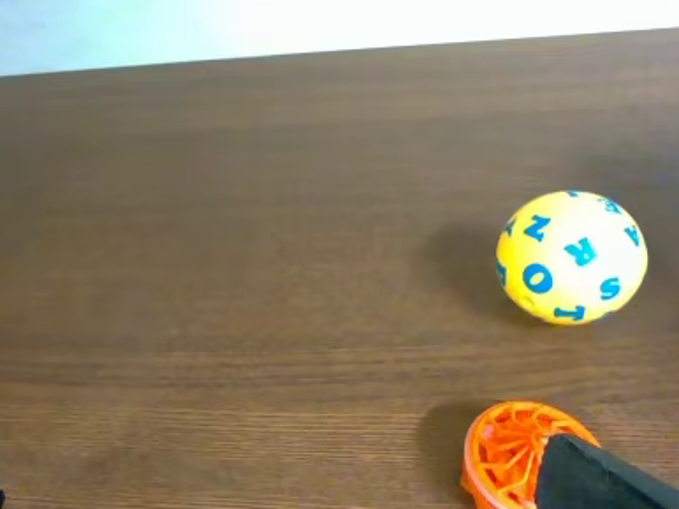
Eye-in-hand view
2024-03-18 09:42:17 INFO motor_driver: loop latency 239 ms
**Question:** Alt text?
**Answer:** A yellow ball with blue letters and an orange round plastic object on a dark wooden surface.

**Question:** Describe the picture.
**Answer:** A wooden tabletop holds a lettered ball on the right and a round, spoked plastic item at the bottom, with a dark gripper tip beside it.

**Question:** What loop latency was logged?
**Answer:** 239 ms

**Question:** would 6 cm of forward travel leave the gripper short of the orange wheel at (516, 464)
Yes or no?
**Answer:** Yes.

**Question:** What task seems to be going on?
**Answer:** Possibly grasping the orange object

